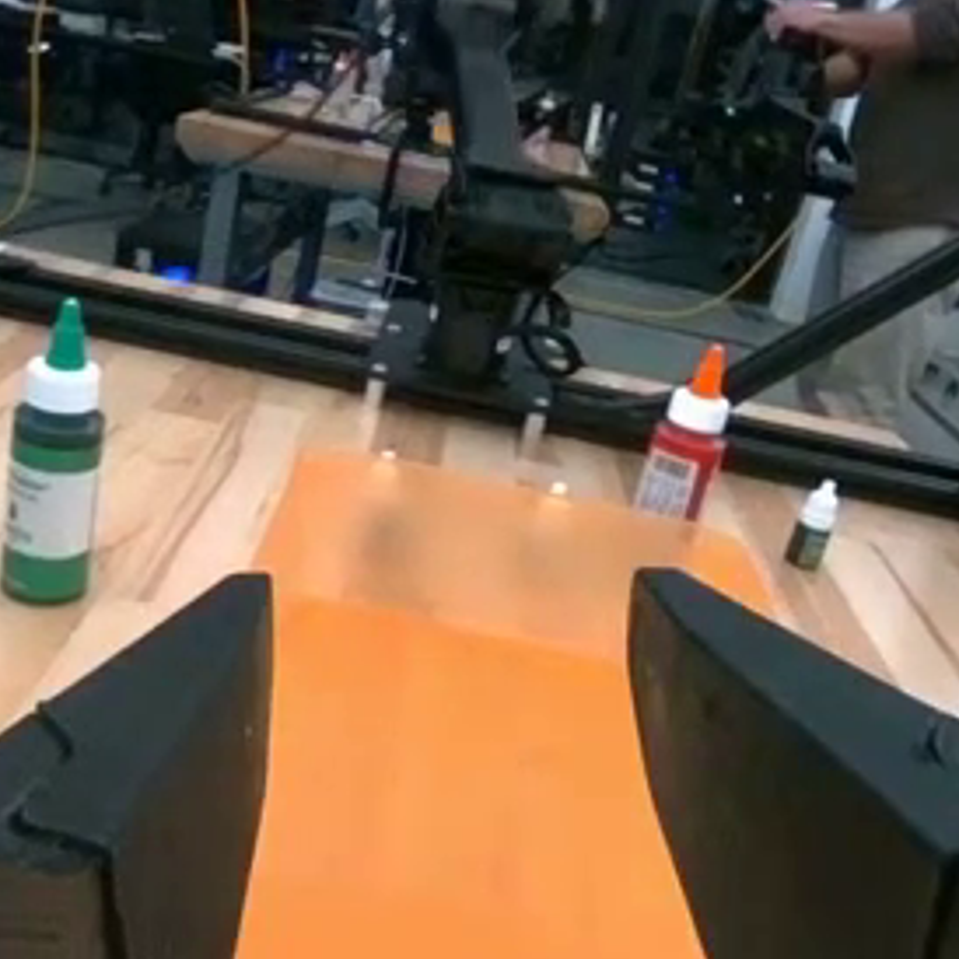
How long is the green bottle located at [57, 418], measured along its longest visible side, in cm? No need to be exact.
12

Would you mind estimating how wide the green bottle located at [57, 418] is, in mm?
34

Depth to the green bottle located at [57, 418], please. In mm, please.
424

